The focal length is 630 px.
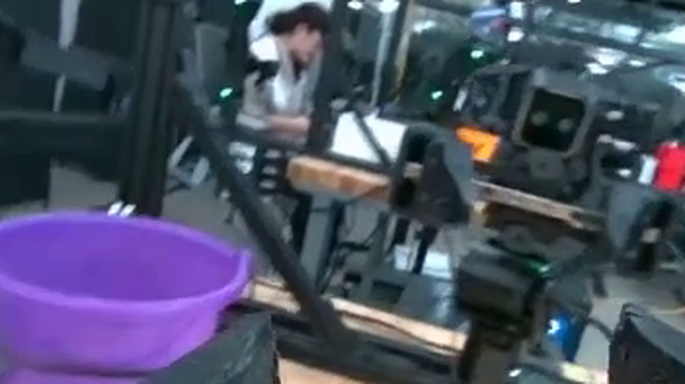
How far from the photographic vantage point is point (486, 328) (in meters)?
0.56

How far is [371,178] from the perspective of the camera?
5.358ft

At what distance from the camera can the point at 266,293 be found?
27.98 inches

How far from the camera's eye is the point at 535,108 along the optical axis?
0.42 meters

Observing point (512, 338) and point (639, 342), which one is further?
point (512, 338)

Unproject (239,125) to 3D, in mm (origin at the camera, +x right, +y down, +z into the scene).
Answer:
(-288, -185, 1838)

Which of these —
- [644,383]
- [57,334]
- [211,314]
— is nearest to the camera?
[644,383]

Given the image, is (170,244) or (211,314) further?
(170,244)

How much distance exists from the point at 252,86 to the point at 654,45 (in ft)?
10.20

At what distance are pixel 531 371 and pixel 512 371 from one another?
5.1cm

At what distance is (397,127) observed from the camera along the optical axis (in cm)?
176.6

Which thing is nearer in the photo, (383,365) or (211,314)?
(211,314)

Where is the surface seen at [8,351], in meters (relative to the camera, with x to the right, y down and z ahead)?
(-0.187, 0.090, 0.364)

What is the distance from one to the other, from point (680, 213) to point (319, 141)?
146.5 cm

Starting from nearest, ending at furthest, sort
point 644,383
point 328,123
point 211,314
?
1. point 644,383
2. point 211,314
3. point 328,123

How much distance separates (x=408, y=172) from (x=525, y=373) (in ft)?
0.97

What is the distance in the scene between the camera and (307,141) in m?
1.82

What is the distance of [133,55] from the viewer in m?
0.59

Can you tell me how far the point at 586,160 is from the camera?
421mm

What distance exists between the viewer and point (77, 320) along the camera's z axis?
343 millimetres

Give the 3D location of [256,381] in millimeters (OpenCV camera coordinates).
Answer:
(-12, 28, 92)

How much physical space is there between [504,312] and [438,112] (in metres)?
1.23

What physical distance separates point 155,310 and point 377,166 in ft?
4.62
